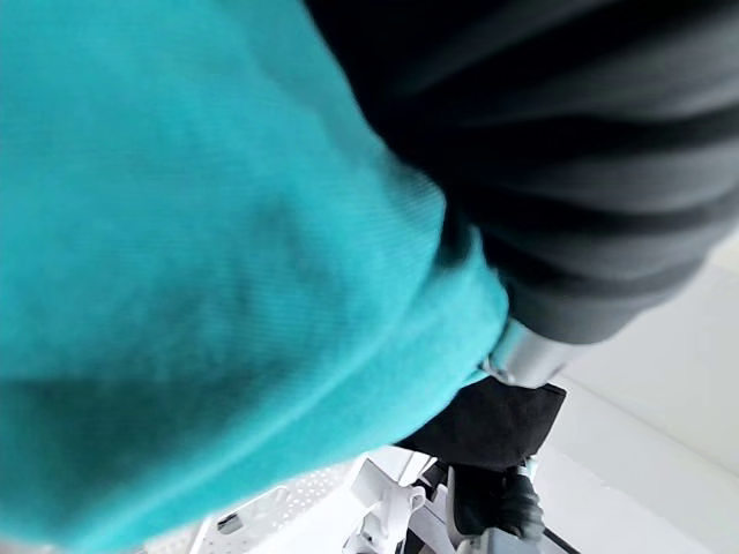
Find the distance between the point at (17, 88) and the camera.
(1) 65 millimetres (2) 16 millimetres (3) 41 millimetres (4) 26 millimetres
3
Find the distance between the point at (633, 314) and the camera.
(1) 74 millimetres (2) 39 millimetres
1
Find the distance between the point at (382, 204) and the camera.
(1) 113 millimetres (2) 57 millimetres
2
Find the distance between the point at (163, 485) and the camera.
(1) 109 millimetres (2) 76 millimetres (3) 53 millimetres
3
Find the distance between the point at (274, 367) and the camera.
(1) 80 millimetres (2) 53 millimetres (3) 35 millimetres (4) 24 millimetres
2
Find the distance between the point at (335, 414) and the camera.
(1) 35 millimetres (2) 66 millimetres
2
